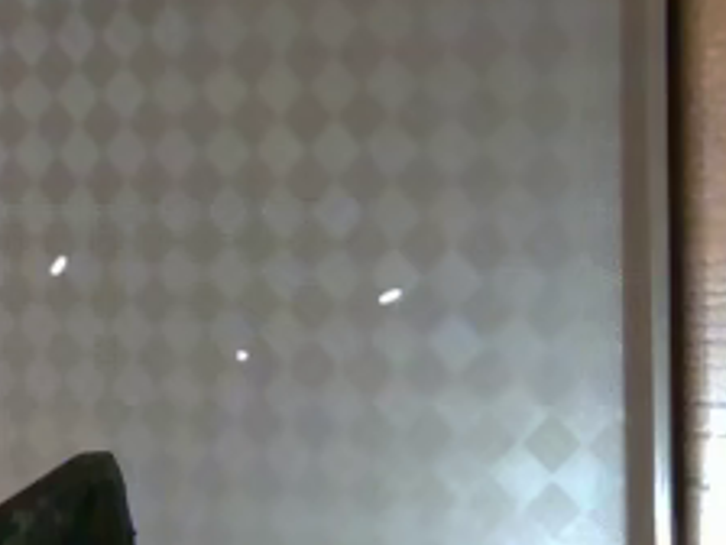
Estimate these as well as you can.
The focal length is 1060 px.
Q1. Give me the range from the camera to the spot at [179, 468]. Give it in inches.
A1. ~13.4 in

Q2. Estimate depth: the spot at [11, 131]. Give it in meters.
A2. ~0.354 m

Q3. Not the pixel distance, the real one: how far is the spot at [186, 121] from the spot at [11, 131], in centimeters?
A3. ~6.5 cm

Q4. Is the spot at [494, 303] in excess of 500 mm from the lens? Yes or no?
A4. No

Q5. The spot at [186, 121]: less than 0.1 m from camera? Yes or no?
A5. No

